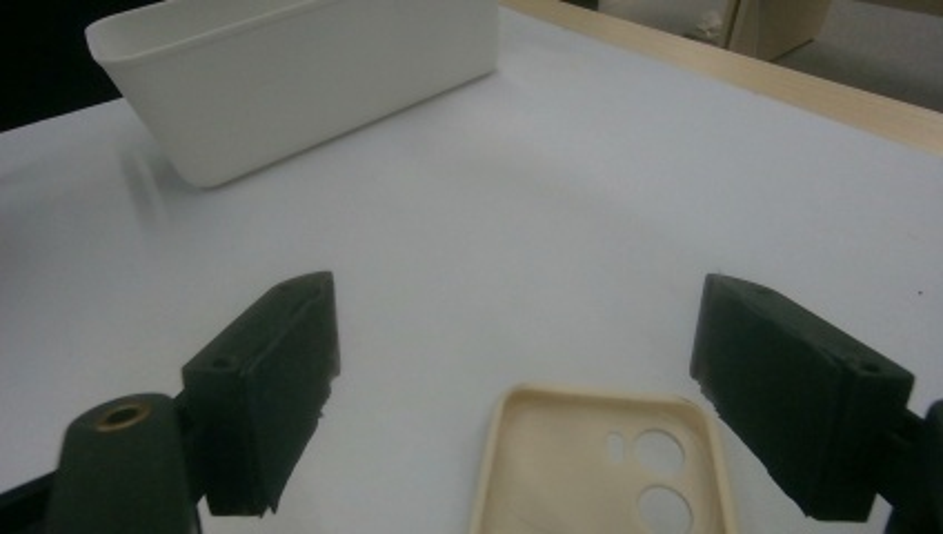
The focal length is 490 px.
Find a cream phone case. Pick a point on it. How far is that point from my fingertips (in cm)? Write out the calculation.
Where the fingertips would meet: at (508, 294), depth ≈ 11.2 cm
Cream phone case: at (606, 466), depth ≈ 17.5 cm
Forward = object depth - fingertip depth = 17.5 - 11.2 = 6.3 cm
Right of the fingertips ≈ 4.0 cm
Down from the fingertips ≈ 6.6 cm
Total distance = √(forward² + right² + down²) = √(6.3² + 4.0² + 6.6²) = 10.0 cm
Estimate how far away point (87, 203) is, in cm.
32.9
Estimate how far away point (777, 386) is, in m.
0.076
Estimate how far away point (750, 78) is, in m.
0.405
